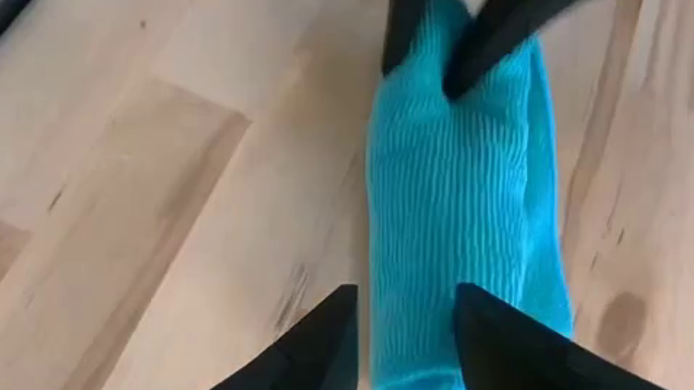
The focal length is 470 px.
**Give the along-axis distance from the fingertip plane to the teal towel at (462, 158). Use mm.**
Around 40 millimetres.

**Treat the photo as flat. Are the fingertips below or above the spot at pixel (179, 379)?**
Above.

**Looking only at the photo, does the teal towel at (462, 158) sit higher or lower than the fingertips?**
Higher.

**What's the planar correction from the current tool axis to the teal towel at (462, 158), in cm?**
Right: 1.8 centimetres, then up: 2.5 centimetres.

